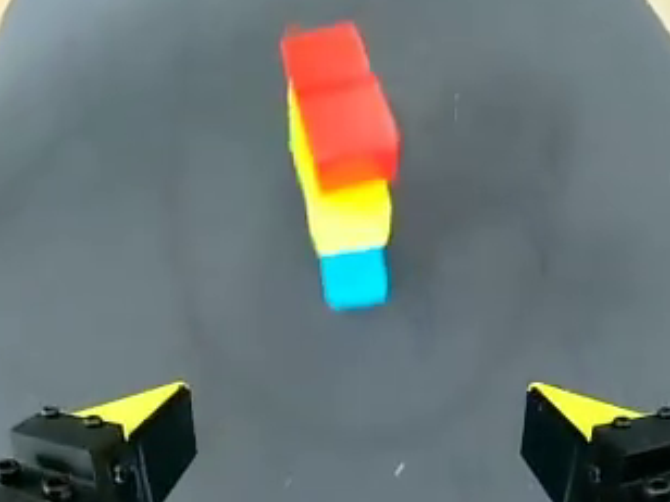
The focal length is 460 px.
Q1. Would point column 14, row 135 be more than 130 mm from the camera in this shot?
A1. Yes

Q2. Check which of point column 296, row 411 and point column 257, row 83 is farther from the camera.
A2. Point column 257, row 83

Q3. If I'm looking through this camera, how far away is point column 577, row 292? Report lengths in millimetres.
A3. 241 mm

Q4. depth check: point column 473, row 466 beyond point column 403, row 270?
A4. No

Q5. How distant is point column 577, row 292 from point column 296, row 411? Report lengths in millimetres.
A5. 173 mm

Q6. Based on this photo, what's the distance between point column 403, row 270 and point column 14, row 135? Report lengths in millimetres.
A6. 350 mm

Q7. How far does the camera sit from point column 625, row 124? Report lengths in millimetres.
A7. 274 mm

